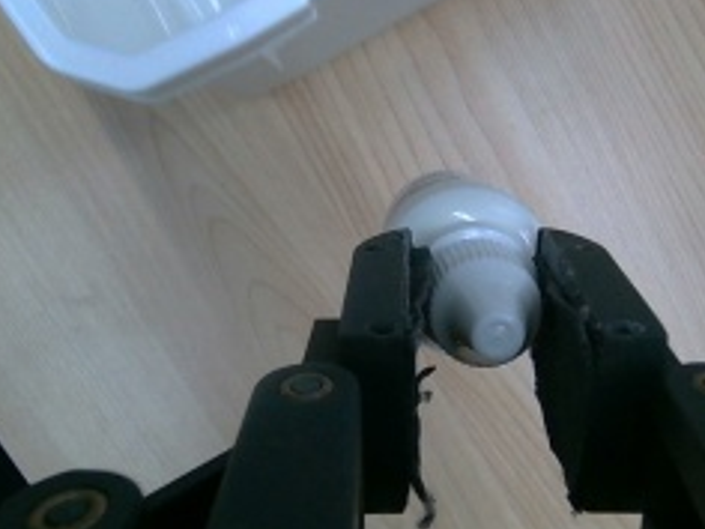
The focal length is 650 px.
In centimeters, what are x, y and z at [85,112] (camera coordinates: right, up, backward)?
(-10.2, 5.9, -26.1)

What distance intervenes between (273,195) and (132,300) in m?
0.071

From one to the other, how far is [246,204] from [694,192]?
18.1 cm

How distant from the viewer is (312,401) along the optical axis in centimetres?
7.1

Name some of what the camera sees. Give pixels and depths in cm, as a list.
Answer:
- small white bottle (458, 210): 11.3 cm

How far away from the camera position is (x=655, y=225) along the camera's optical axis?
0.254 m

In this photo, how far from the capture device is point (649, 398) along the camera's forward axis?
0.074 m

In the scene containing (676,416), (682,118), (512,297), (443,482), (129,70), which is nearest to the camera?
(676,416)

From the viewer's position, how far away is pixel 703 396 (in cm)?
6.6

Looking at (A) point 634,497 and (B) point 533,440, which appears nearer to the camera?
(A) point 634,497

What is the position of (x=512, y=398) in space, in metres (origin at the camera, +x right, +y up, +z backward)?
(0.067, -0.056, -0.268)

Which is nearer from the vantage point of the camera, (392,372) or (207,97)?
(392,372)

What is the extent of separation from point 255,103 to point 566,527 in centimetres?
22.1

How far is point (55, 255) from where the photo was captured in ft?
0.889

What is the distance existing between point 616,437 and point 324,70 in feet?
0.675

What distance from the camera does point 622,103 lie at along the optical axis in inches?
9.74

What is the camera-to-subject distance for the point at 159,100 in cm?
14.4

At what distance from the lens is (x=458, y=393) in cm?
26.9
